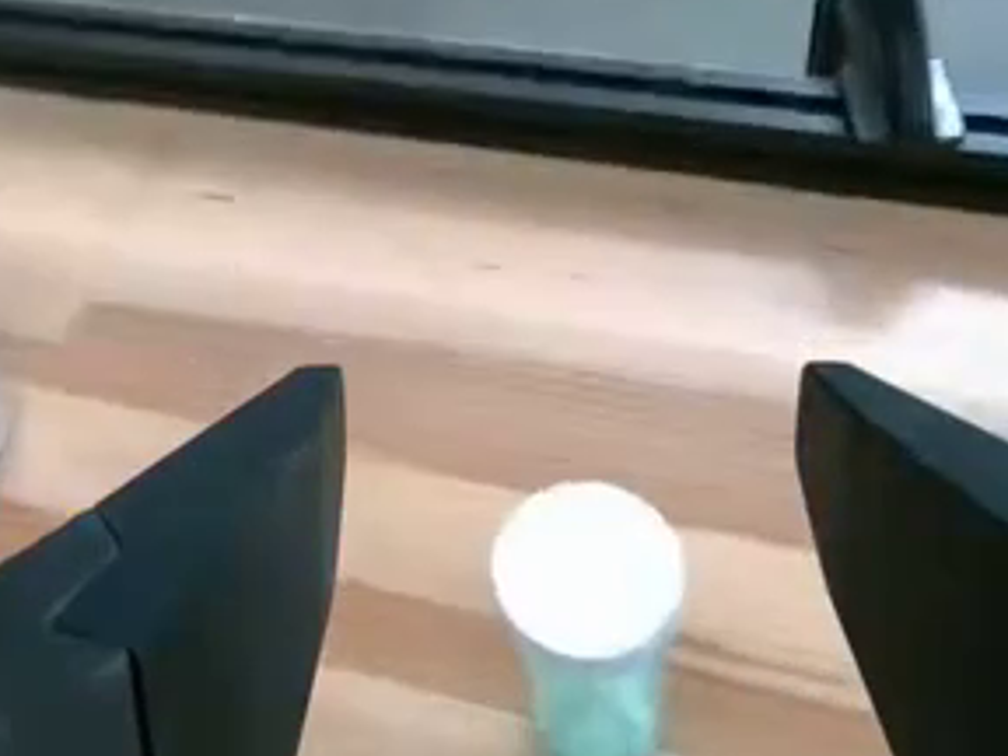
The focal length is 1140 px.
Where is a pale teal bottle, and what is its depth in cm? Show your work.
Location: (586, 621)
Endpoints: (512, 631), (677, 631)
Size in the image = 677 − 512 = 165 px
Real size ≈ 2.3 cm
Depth = focal length × real size / size in the image = 1140 × 2.3 / 165 = 15.9 cm
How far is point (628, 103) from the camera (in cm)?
30.7
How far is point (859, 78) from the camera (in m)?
0.288
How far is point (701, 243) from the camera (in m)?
0.291
